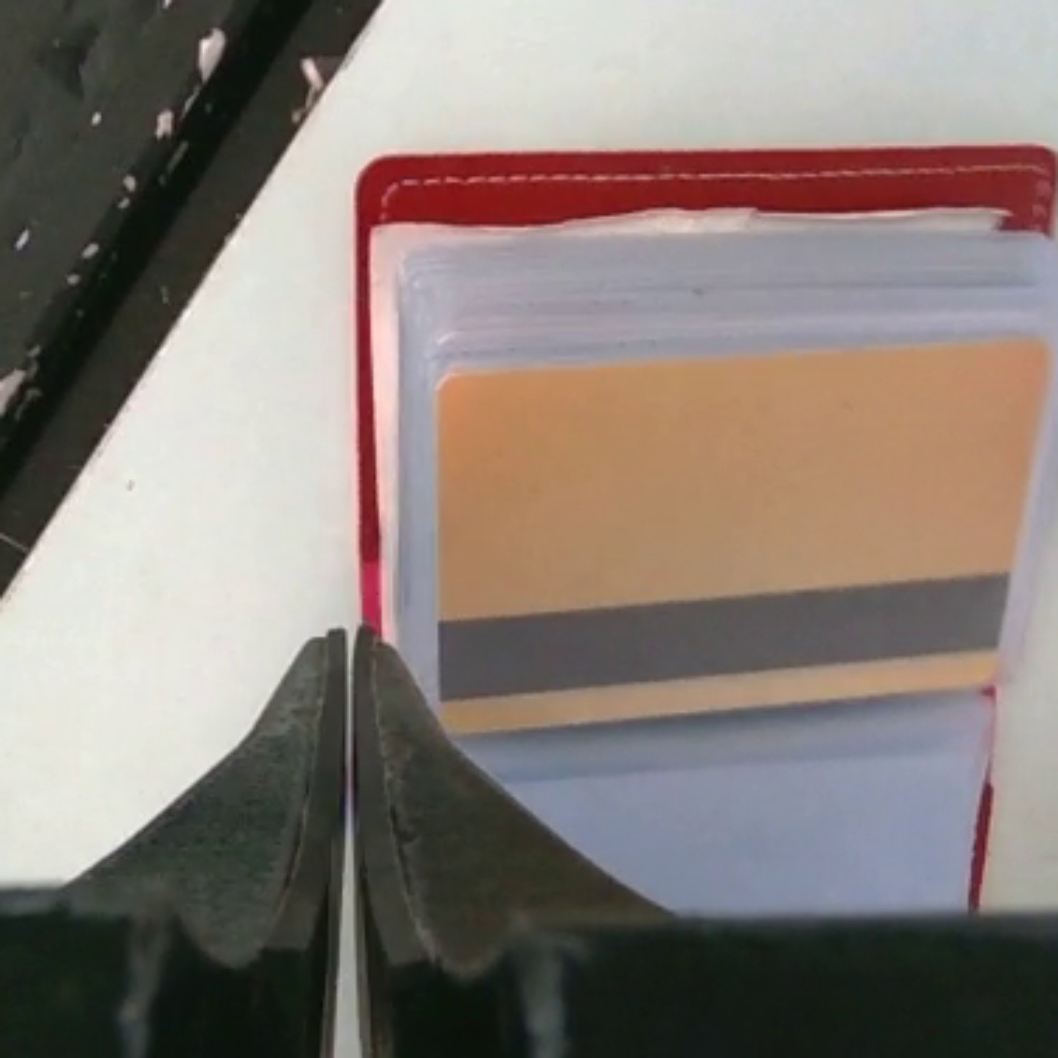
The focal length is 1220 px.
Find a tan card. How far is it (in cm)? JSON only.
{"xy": [731, 523], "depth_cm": 16.6}
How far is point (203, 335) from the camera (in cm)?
17.3
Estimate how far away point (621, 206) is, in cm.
17.3
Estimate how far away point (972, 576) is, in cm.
17.5
